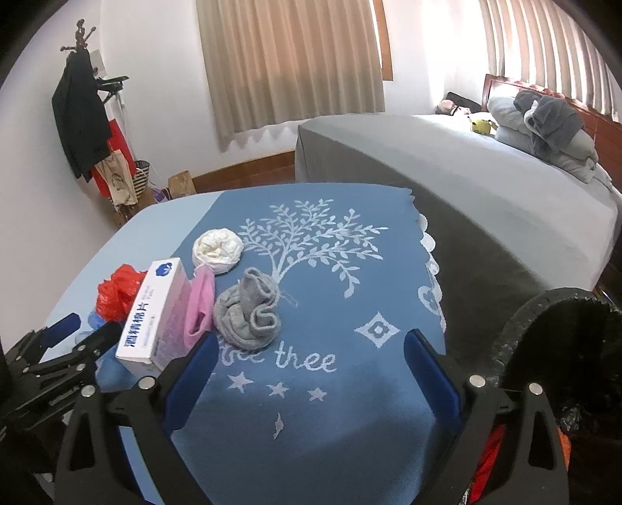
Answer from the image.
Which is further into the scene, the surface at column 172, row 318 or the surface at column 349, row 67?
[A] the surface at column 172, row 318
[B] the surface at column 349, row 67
B
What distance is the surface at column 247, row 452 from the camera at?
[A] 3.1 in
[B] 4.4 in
B
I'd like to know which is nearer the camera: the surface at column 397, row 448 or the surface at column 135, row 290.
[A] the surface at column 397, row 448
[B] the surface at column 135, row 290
A
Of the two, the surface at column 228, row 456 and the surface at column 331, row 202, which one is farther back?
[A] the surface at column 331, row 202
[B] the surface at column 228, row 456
A
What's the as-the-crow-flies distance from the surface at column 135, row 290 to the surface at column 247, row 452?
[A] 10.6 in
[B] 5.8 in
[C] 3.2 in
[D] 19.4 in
B
